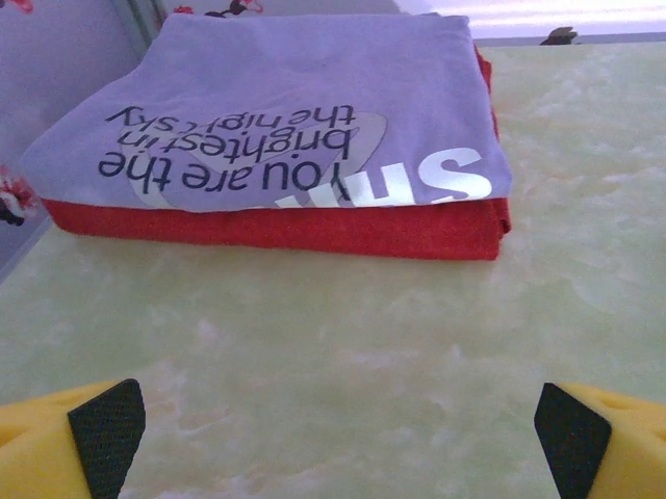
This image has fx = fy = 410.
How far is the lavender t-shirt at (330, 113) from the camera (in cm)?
21.4
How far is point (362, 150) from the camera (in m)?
0.186
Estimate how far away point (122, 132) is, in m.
0.208
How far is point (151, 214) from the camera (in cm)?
21.0
